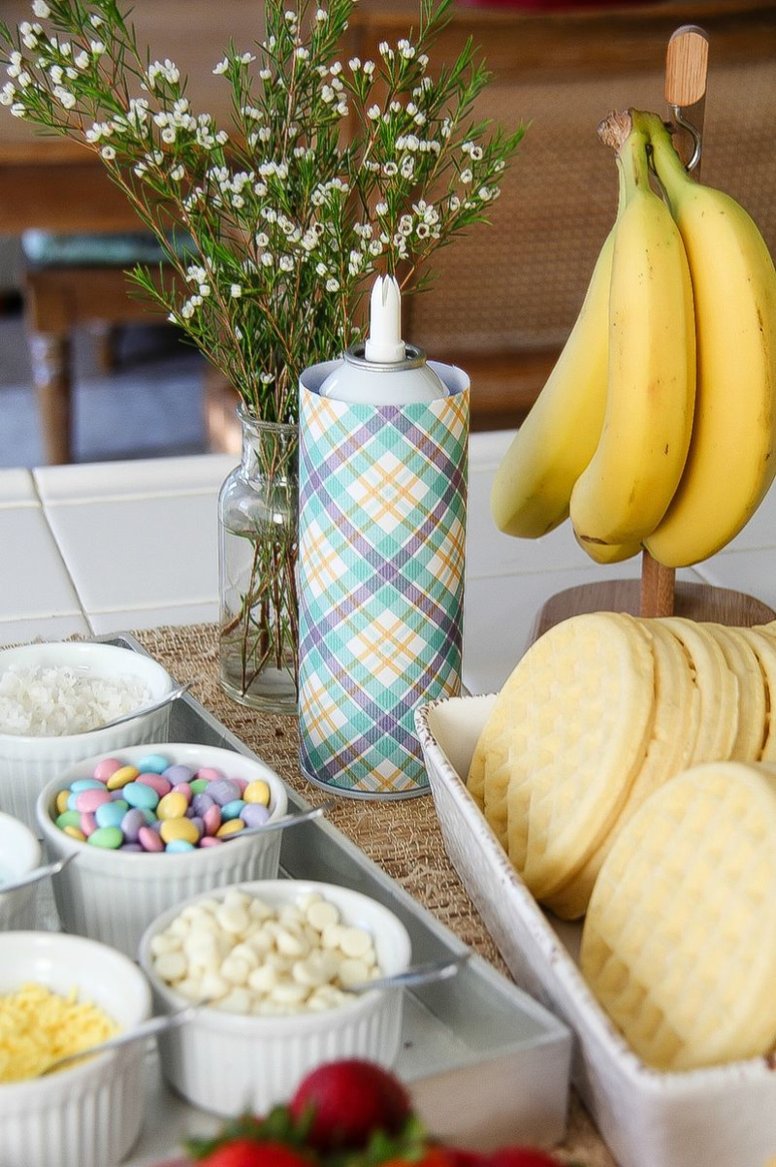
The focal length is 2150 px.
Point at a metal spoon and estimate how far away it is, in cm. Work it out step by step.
Location: (131, 1035)
Opposite edges: (40, 1074), (209, 1001)
Apparent span = √((209 - 40)² + (1074 - 1001)²) = 184 px
True span ≈ 5.5 cm
Distance = focal length · true span / apparent span = 2150 · 5.5 / 184 = 64.3 cm
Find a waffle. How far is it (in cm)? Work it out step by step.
Location: (654, 762)
Opposite edges: (574, 919), (689, 662)
Apparent span = √((689 - 574)² + (919 - 662)²) = 282 px
True span ≈ 9.6 cm
Distance = focal length · true span / apparent span = 2150 · 9.6 / 282 = 73.2 cm
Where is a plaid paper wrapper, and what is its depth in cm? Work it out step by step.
Location: (379, 584)
Opposite edges: (366, 794), (390, 408)
Apparent span = √((390 - 366)² + (794 - 408)²) = 387 px
True span ≈ 15.1 cm
Distance = focal length · true span / apparent span = 2150 · 15.1 / 387 = 83.9 cm
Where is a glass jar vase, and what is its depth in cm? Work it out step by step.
Location: (260, 568)
Opposite edges: (258, 708), (263, 421)
Apparent span = √((263 - 258)² + (708 - 421)²) = 287 px
True span ≈ 12.4 cm
Distance = focal length · true span / apparent span = 2150 · 12.4 / 287 = 92.9 cm
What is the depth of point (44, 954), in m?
0.679
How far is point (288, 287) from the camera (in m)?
0.864
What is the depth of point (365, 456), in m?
0.820
